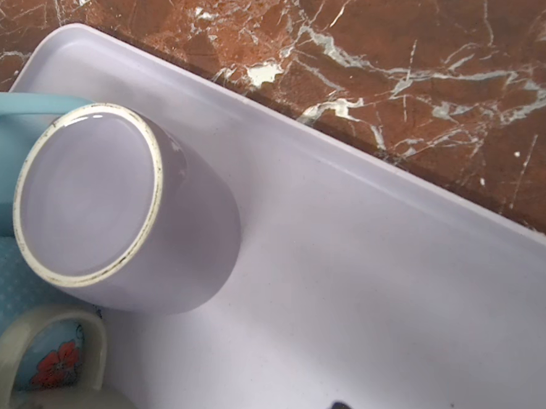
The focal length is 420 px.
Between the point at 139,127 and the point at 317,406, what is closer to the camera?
the point at 139,127

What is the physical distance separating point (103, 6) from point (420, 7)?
0.221 metres

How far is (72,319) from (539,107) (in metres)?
0.240

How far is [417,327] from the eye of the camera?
20.8 centimetres

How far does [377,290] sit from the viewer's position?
214mm

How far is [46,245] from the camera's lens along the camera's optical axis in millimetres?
156

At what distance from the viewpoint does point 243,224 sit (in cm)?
23.3

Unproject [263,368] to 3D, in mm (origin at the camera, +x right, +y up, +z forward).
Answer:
(-7, -76, 214)

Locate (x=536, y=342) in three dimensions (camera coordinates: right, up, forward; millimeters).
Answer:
(101, -51, 199)

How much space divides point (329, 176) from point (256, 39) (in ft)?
0.325

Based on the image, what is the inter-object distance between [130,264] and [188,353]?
91 mm

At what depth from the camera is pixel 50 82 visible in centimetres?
28.7

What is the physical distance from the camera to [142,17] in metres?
0.290

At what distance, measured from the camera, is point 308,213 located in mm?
228

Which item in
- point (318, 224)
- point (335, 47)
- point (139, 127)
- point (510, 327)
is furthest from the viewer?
point (335, 47)

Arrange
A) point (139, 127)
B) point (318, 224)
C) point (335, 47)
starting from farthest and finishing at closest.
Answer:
point (335, 47), point (318, 224), point (139, 127)

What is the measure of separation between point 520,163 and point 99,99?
24.3 centimetres

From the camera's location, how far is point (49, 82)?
28.7 centimetres

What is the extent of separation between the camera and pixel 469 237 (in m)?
0.213

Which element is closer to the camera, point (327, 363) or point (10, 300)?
point (10, 300)

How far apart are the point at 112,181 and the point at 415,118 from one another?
6.20 inches

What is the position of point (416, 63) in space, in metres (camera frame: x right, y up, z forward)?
(0.072, 0.071, 0.242)

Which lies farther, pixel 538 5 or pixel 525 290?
pixel 538 5
